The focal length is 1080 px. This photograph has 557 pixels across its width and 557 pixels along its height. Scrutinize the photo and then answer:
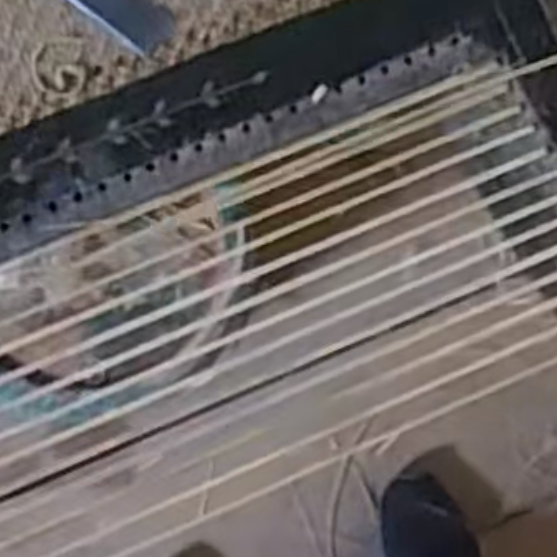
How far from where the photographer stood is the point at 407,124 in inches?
21.05

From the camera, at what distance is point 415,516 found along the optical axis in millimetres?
1245

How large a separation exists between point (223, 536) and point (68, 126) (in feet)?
2.681

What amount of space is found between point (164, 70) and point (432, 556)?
855 millimetres

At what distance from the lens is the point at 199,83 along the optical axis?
20.71 inches

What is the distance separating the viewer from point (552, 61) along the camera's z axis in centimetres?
53.6

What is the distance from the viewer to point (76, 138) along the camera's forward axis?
519mm

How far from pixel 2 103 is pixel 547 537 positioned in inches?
36.50

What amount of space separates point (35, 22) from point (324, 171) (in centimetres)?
16.0

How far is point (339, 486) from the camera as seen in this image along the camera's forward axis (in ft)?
4.136

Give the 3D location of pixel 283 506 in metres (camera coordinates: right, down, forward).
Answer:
(0.005, 0.258, 1.252)

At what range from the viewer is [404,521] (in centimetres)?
124.7

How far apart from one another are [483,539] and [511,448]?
10.6 cm

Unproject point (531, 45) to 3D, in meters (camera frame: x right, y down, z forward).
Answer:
(0.127, -0.117, 0.536)

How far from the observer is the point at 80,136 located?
1.702 ft

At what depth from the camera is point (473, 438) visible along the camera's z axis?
124.6cm

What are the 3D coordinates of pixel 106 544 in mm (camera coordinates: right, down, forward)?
(-193, 296, 1230)
